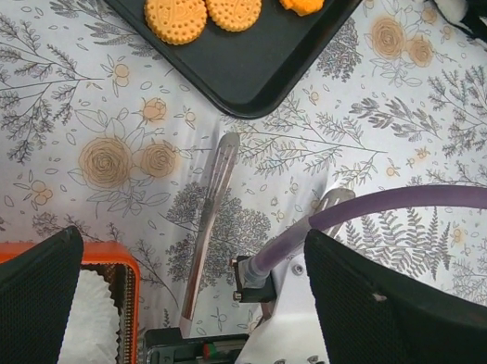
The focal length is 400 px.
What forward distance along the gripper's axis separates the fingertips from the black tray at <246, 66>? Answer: 209 millimeters
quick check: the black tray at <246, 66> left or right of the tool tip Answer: right
